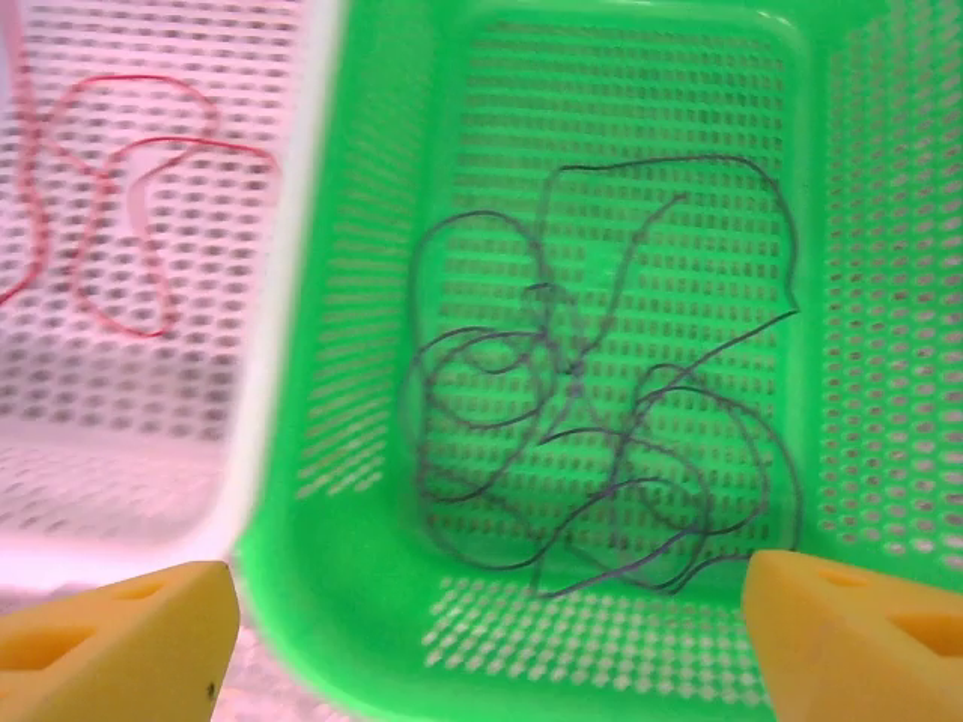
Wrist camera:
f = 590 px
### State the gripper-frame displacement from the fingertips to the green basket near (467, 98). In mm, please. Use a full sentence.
It's 9 mm to the left, 66 mm up and 280 mm forward.

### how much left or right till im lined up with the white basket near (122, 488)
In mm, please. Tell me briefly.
Estimate: 154 mm to the left.

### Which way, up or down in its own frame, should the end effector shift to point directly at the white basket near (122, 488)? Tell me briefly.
Shift down.

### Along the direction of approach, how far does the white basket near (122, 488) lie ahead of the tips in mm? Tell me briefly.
Roughly 132 mm ahead of the tips.

